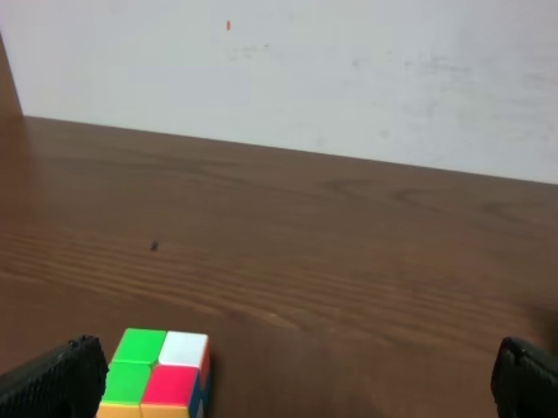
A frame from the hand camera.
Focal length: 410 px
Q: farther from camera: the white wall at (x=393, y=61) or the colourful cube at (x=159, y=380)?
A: white wall
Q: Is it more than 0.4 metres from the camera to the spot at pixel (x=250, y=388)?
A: no
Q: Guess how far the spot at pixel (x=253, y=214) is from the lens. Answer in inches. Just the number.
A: 18.1
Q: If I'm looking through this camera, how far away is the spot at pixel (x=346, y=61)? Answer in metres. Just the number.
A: 0.545
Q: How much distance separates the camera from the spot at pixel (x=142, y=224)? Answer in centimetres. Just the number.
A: 43.3
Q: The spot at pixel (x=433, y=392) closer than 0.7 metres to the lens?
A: yes
